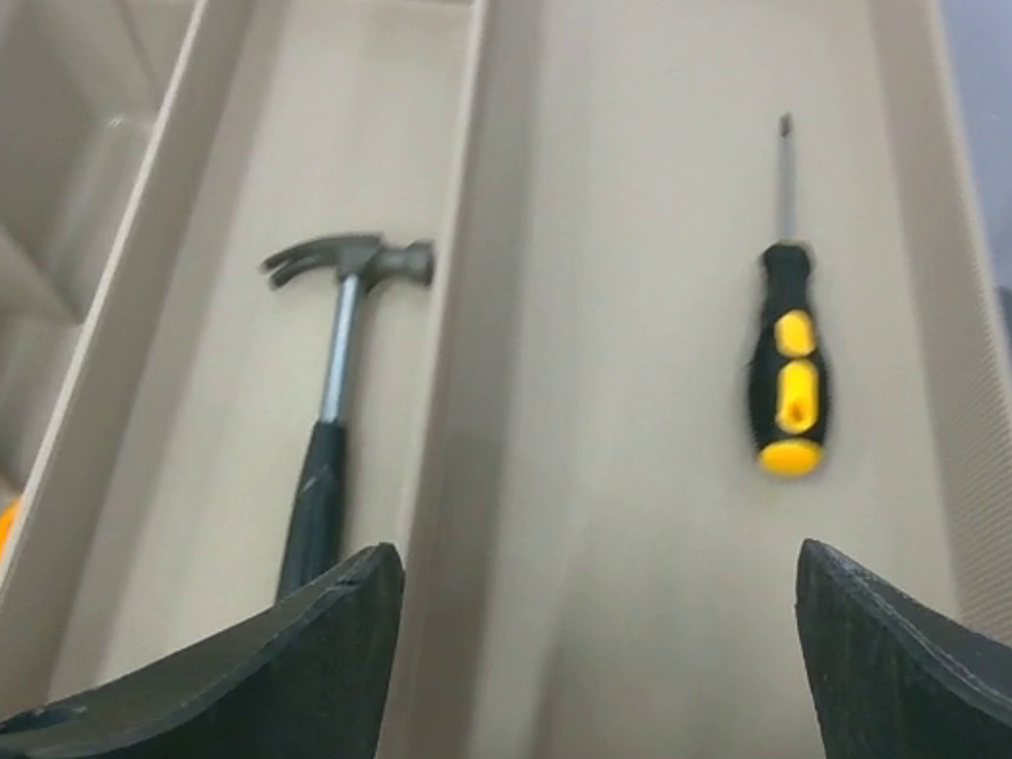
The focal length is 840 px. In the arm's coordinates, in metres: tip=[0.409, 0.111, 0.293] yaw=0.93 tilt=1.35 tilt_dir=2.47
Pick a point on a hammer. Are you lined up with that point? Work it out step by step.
Hammer: pixel (355, 254)
Where the gripper would land, going straight down: (555, 671)
Offset right in the picture ≈ -0.081 m
Offset up in the picture ≈ 0.172 m
Picture right, in the arm's axes = (cos(yaw), sin(yaw)) = (cos(0.93), sin(0.93)) = (0.598, 0.802)
Picture up, in the arm's axes = (-sin(yaw), cos(yaw)) = (-0.802, 0.598)
Move = offset right · picture right + offset up · picture up = -0.081 · (0.598, 0.802) + 0.172 · (-0.802, 0.598) = (-0.186, 0.038) m
New position = tip + move = (0.409, 0.111) + (-0.186, 0.038) = (0.223, 0.149) m
Distance to move = √((-0.186)² + 0.038²) = 0.190 m
Lined up (within 0.02 m)? 0.190 ≥ 0.02, so no
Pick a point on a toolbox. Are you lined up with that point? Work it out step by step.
Toolbox: pixel (560, 502)
Where the gripper would land, going straight down: (555, 671)
Offset right in the picture ≈ 0.000 m
Offset up in the picture ≈ 0.049 m
Picture right, in the arm's axes = (cos(yaw), sin(yaw)) = (cos(0.93), sin(0.93)) = (0.598, 0.802)
Picture up, in the arm's axes = (-sin(yaw), cos(yaw)) = (-0.802, 0.598)
Move = offset right · picture right + offset up · picture up = 0.000 · (0.598, 0.802) + 0.049 · (-0.802, 0.598) = (-0.039, 0.029) m
New position = tip + move = (0.409, 0.111) + (-0.039, 0.029) = (0.370, 0.140) m
Distance to move = √((-0.039)² + 0.029²) = 0.049 m
Lined up (within 0.02 m)? 0.049 ≥ 0.02, so no
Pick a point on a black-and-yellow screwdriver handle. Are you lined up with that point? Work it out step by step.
Black-and-yellow screwdriver handle: pixel (788, 380)
Where the gripper would land, going straight down: (555, 671)
Offset right in the picture ≈ 0.064 m
Offset up in the picture ≈ 0.081 m
Picture right, in the arm's axes = (cos(yaw), sin(yaw)) = (cos(0.93), sin(0.93)) = (0.598, 0.802)
Picture up, in the arm's axes = (-sin(yaw), cos(yaw)) = (-0.802, 0.598)
Move = offset right · picture right + offset up · picture up = 0.064 · (0.598, 0.802) + 0.081 · (-0.802, 0.598) = (-0.027, 0.100) m
New position = tip + move = (0.409, 0.111) + (-0.027, 0.100) = (0.382, 0.211) m
Distance to move = √((-0.027)² + 0.100²) = 0.104 m
Lined up (within 0.02 m)? 0.104 ≥ 0.02, so no
